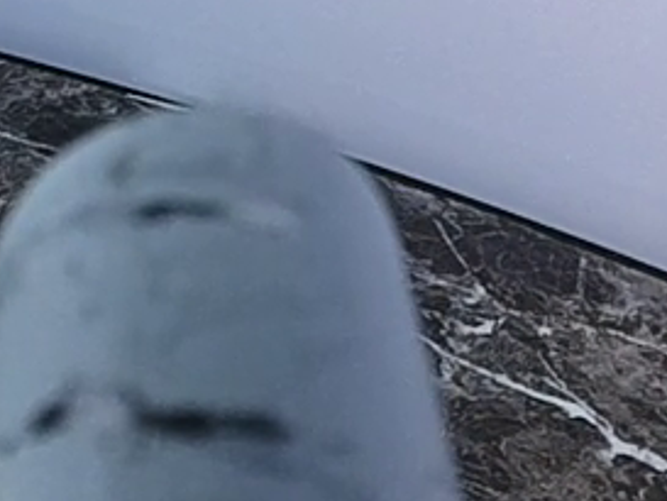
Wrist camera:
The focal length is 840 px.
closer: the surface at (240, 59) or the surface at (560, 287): surface at (560, 287)
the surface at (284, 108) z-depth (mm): 569
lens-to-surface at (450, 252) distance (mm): 490
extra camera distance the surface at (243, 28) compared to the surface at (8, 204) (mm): 82
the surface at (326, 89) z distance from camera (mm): 550
